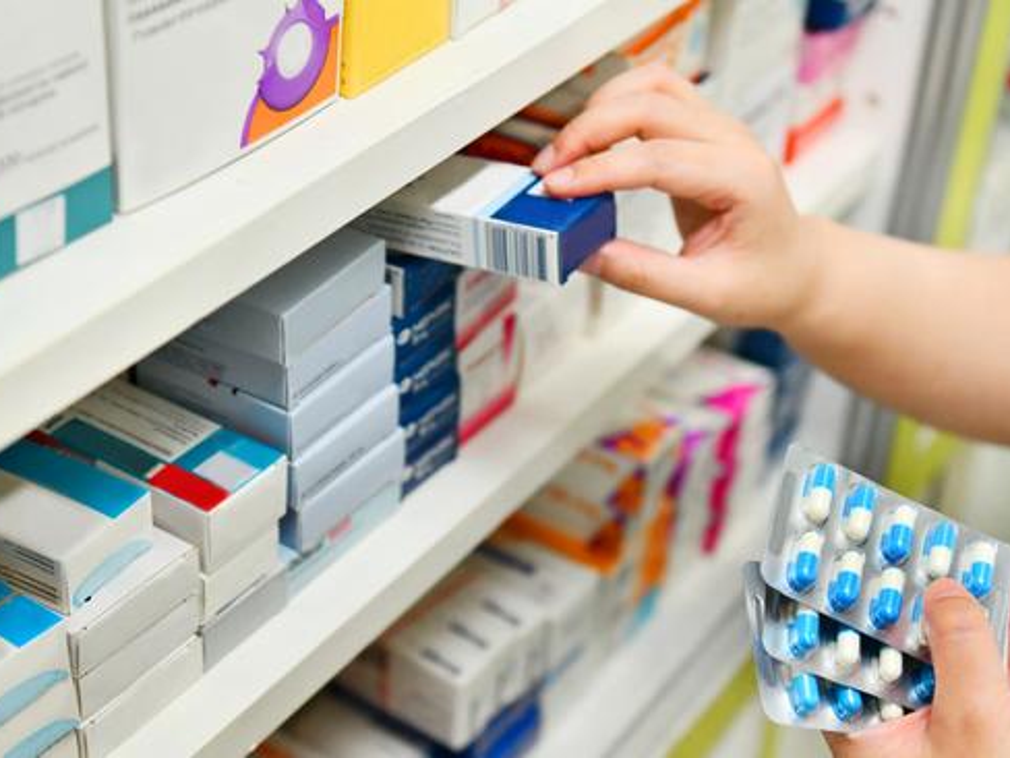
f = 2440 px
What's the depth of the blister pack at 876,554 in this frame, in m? 0.87 m
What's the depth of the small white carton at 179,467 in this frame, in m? 0.87 m
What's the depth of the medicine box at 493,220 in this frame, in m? 0.88 m
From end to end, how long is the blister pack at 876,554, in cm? 9 cm
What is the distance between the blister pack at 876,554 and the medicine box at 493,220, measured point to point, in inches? 7 in
